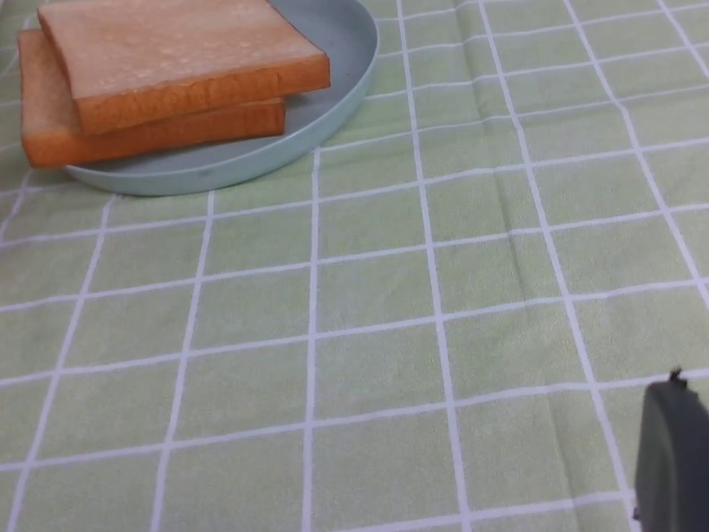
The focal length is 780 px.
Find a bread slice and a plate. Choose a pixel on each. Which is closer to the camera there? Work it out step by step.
Bread slice: pixel (179, 49), depth: about 37.7 cm
Plate: pixel (329, 16), depth: about 46.3 cm
Comparison: 37.7 < 46.3
Closer: bread slice
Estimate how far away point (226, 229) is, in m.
0.345
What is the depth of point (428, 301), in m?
0.298
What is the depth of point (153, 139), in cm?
36.6
